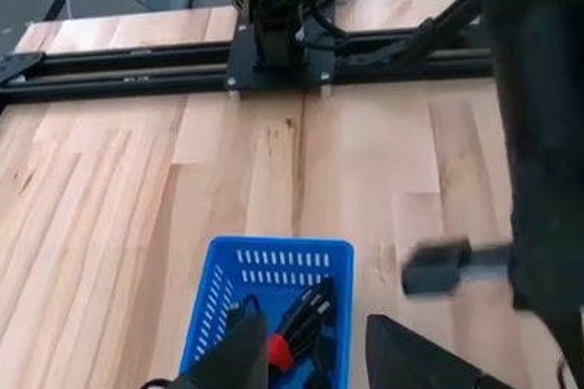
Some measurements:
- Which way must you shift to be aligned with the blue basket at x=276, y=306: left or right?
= left
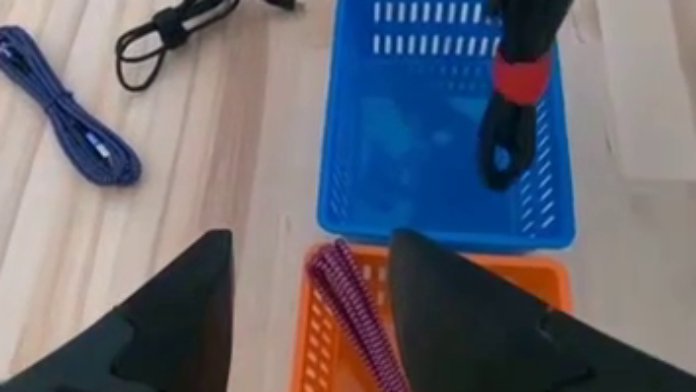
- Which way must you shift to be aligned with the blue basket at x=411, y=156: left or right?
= right
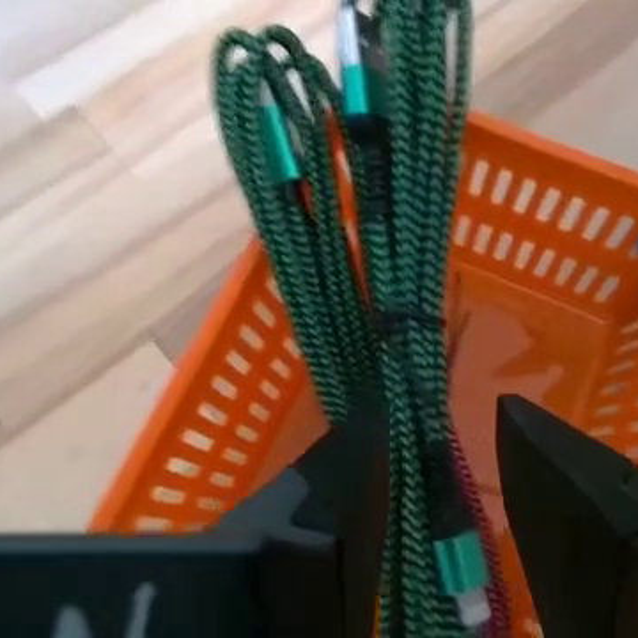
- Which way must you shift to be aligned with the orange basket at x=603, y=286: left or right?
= right
